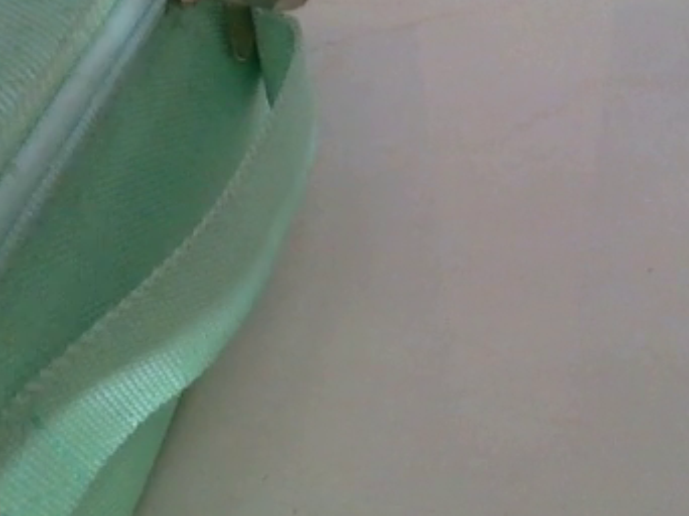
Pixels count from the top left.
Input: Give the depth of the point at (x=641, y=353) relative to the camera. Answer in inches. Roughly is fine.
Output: 7 in
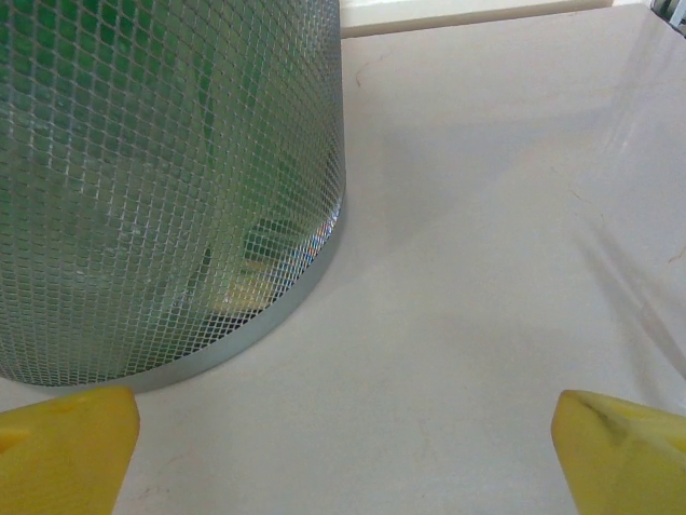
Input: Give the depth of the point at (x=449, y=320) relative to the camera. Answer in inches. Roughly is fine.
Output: 7 in
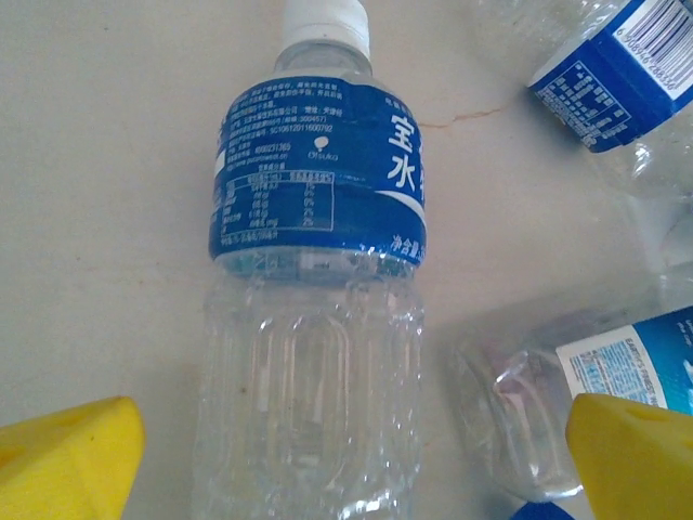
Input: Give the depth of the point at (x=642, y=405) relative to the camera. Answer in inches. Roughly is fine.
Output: 3 in
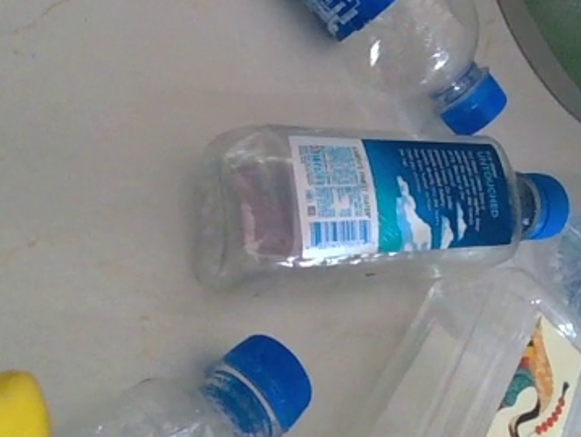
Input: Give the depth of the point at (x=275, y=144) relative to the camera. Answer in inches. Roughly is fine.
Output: 8 in
